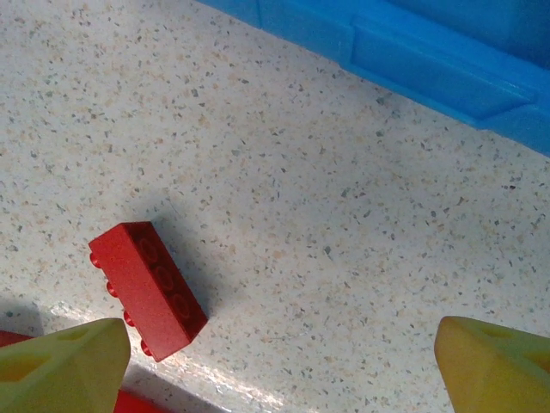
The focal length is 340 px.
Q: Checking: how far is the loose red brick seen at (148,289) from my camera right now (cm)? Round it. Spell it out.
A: fifteen centimetres
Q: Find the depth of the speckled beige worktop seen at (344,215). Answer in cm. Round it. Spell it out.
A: eighteen centimetres
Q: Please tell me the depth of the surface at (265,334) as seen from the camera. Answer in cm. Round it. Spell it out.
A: eighteen centimetres
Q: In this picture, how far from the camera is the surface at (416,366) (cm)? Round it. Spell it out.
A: eighteen centimetres
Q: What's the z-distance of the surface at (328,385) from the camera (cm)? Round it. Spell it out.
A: eighteen centimetres
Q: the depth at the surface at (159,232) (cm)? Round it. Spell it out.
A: eighteen centimetres
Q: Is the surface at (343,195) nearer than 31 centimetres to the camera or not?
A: yes
